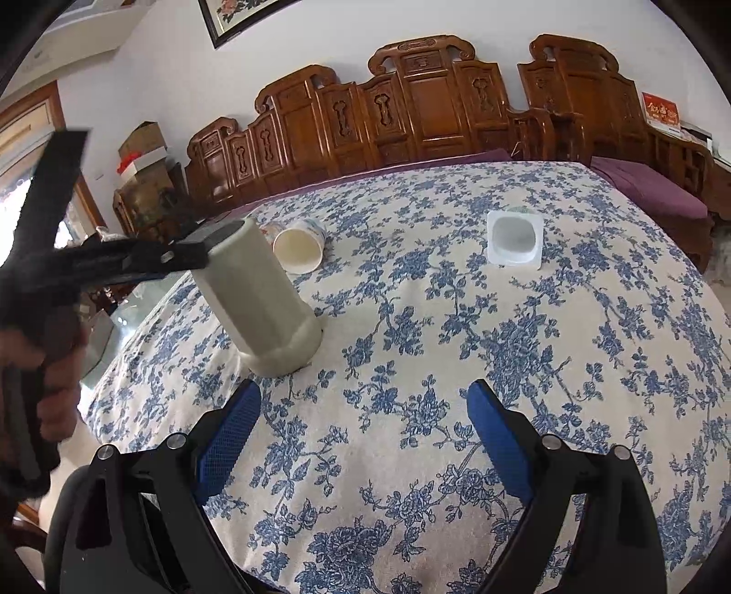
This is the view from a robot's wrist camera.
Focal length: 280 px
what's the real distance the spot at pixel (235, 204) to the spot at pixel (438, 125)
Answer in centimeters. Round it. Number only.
134
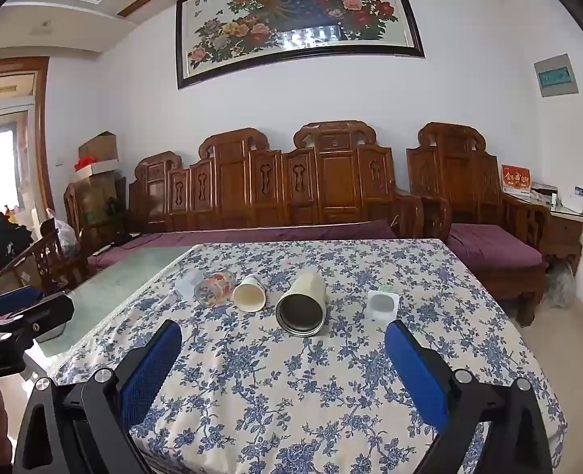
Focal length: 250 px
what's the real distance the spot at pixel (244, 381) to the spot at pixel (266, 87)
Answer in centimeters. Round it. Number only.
173
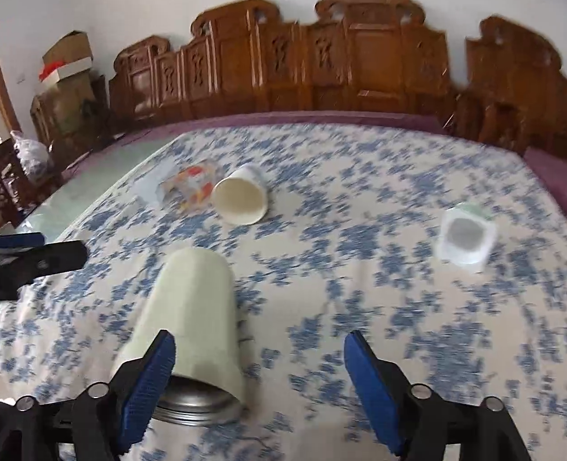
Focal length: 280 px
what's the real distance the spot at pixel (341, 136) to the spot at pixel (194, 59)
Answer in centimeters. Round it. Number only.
125
